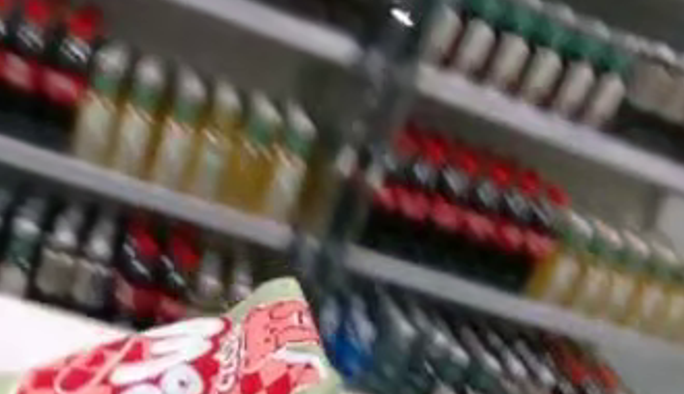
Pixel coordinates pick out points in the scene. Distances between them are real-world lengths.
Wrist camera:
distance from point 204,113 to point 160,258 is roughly 0.292 m
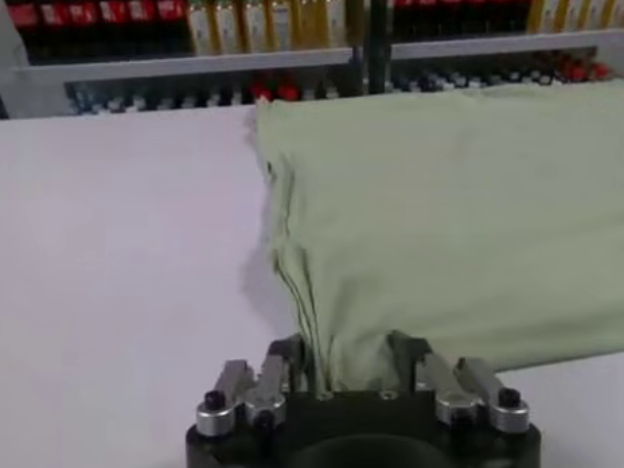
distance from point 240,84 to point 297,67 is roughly 0.197 m
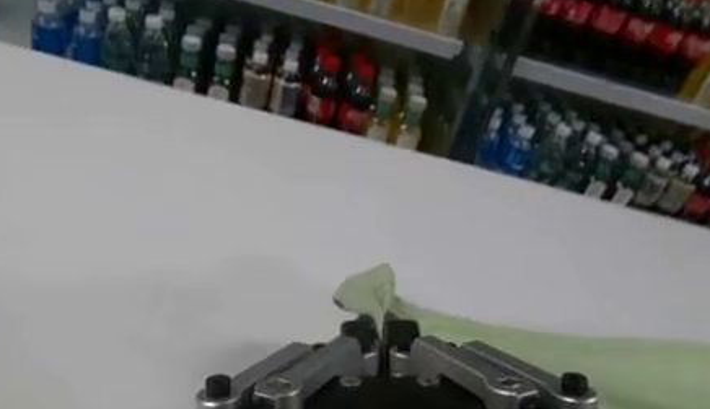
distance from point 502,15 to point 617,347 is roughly 0.837 m
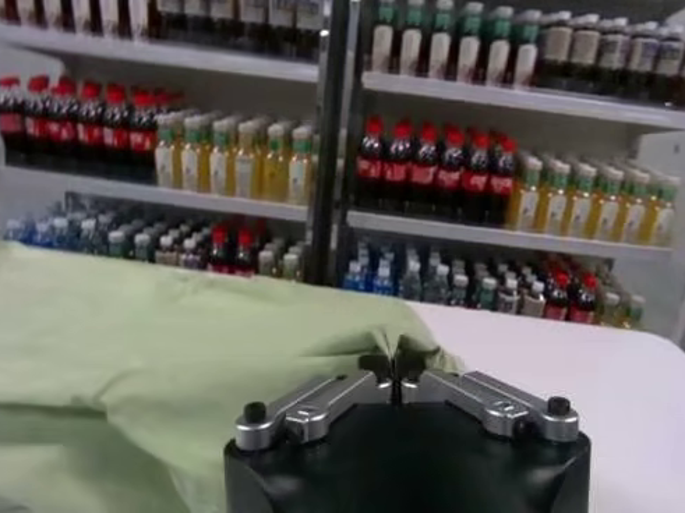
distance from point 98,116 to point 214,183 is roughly 0.354 m
